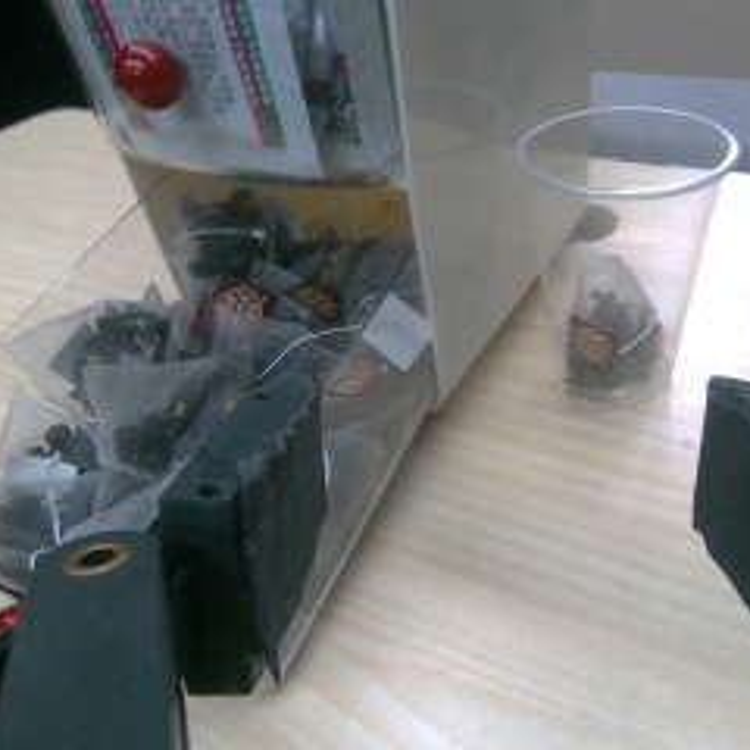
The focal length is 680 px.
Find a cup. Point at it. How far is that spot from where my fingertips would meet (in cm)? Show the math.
Where the fingertips would meet: at (502, 414), depth ≈ 11.2 cm
Cup: at (626, 164), depth ≈ 24.9 cm
Forward = object depth − fingertip depth = 24.9 − 11.2 = 13.7 cm
Right of the fingertips ≈ 5.6 cm
Down from the fingertips ≈ -8.4 cm
Straight-line distance = √(forward² + right² + down²) = √(13.7² + 5.6² + (-8.4)²) = 17.0 cm
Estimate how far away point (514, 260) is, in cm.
27.1
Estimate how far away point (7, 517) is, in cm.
19.7
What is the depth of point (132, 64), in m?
0.175
